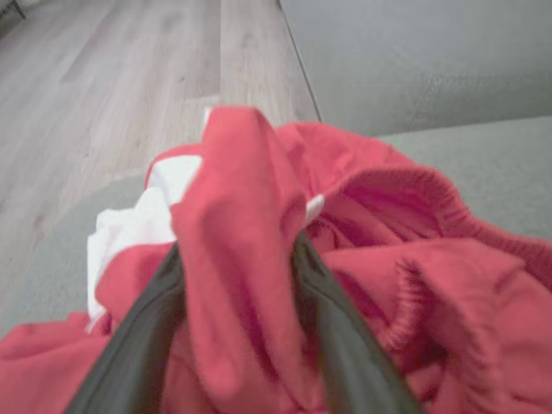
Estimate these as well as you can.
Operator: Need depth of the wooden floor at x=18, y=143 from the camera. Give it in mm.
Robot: 930 mm.
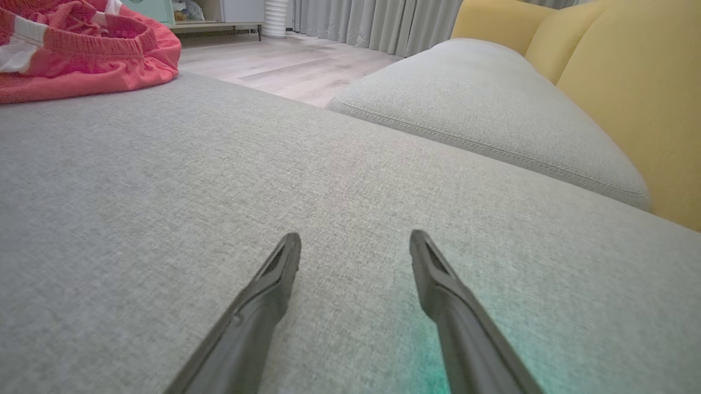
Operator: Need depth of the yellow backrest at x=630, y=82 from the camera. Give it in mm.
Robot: 604 mm.
